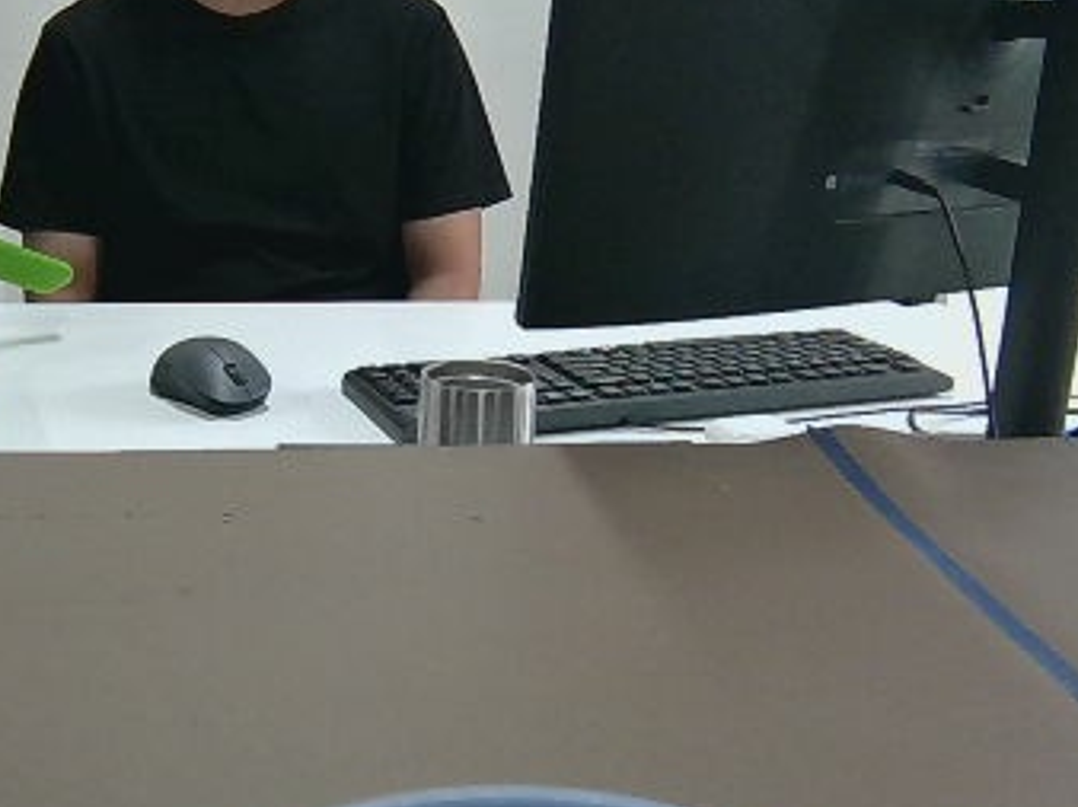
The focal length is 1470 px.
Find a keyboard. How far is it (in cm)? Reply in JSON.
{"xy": [818, 368], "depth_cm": 111.1}
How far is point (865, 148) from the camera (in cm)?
79.0
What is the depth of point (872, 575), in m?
0.554
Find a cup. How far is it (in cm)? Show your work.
Position in the image: (473, 400)
Opposite edges: (419, 403), (534, 403)
Size in pixels = 534 - 419 = 115 px
Physical size ≈ 5.6 cm
Distance from the camera = focal length * physical size / size in pixels = 1470 * 5.6 / 115 = 71.6 cm
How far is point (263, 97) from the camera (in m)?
1.506
